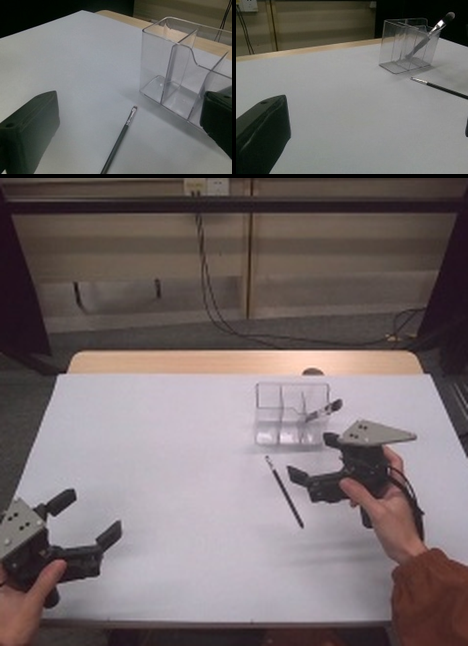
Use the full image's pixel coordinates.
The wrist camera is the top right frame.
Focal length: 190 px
Estimate the distance that separates the holder at (x=410, y=46) and the point at (x=331, y=39). 57.0 inches
Along the viewing direction, how far away is the holder at (x=410, y=46)? 14.9 inches
So how far is the point at (x=406, y=119) from the point at (x=340, y=57)? 9.7 inches
I'm checking: the point at (x=328, y=41) further than 200 inches from the camera? no
Could you estimate how far the point at (x=411, y=154) is from the camera? 8.5 inches
how far away is the point at (x=328, y=41) from the point at (x=411, y=154) 64.4 inches
Report the depth value at the point at (x=340, y=57). 18.0 inches
Along the viewing direction, how far away is the point at (x=331, y=39)? 68.9 inches
